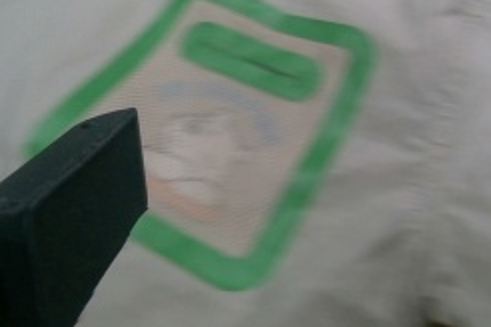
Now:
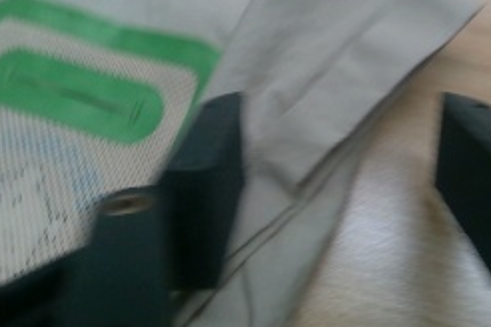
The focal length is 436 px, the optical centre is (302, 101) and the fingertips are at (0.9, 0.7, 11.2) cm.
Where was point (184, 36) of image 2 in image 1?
[339, 27]
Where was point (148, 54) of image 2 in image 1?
[310, 37]
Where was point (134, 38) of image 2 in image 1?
[299, 24]
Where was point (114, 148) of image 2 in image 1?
[286, 103]
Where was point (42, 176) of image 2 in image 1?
[230, 118]
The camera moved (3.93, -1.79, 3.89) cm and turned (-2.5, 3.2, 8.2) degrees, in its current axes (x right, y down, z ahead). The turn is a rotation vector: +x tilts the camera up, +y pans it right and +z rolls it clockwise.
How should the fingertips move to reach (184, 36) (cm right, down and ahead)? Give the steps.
Same point in image 1: (339, 27)
Lens distortion: small
Without the rotation = (339, 27) rotated by (2.5, -3.2, -8.2) degrees = (303, 5)
Parallax in x = 303 - 184 = 119 px
Pixels from centre = 303 - 302 = 1 px
Depth = (focal length * move right - pixels from centre * move ahead) / parallax = (436 * 3.93 - 1 * 3.89) / 119 = (1713.48 - 3.89) / 119 = 1709.59 / 119 = 14.4 cm
Right of the camera = (x - centre x) * depth / focal length = (184 - 302) * 14.4 / 436 = -3.9 cm
Down from the camera = (y - centre y) * depth / focal length = (36 - 101) * 14.4 / 436 = -2.1 cm
Offset = (right, down, depth) - fingertips = (-3.9, -2.1, 14.4) - (0.9, 0.7, 11.2) = (-4.8, -2.8, 3.2) cm
Would the fingertips close on that exact spot? no
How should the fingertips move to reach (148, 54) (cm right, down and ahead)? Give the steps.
Same point in image 1: (310, 37)
Lens distortion: small
Without the rotation = (310, 37) rotated by (2.5, -3.2, -8.2) degrees = (275, 19)
Parallax in x = 275 - 148 = 127 px
Pixels from centre = 275 - 302 = -27 px
Depth = (focal length * move right - pixels from centre * move ahead) / parallax = (436 * 3.93 - (-27) * 3.89) / 127 = (1713.48 - (-105.03)) / 127 = 1818.51 / 127 = 14.3 cm
Right of the camera = (x - centre x) * depth / focal length = (148 - 302) * 14.3 / 436 = -5.1 cm
Down from the camera = (y - centre y) * depth / focal length = (54 - 101) * 14.3 / 436 = -1.5 cm
Offset = (right, down, depth) - fingertips = (-5.1, -1.5, 14.3) - (0.9, 0.7, 11.2) = (-6.0, -2.2, 3.1) cm
Would the fingertips close on that exact spot? no
